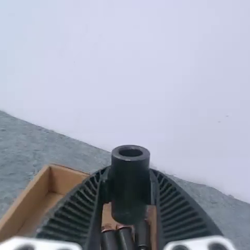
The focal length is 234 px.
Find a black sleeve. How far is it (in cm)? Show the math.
Pixel: (130, 162)
Edges: (110, 184), (150, 184)
Apparent span = 150 − 110 = 40 px
Actual span ≈ 2.0 cm
Distance from the camera = focal length × actual span ÷ apparent span = 234 × 2.0 ÷ 40 = 11.7 cm
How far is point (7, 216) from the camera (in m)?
0.215
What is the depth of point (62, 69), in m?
0.396
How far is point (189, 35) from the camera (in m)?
0.351
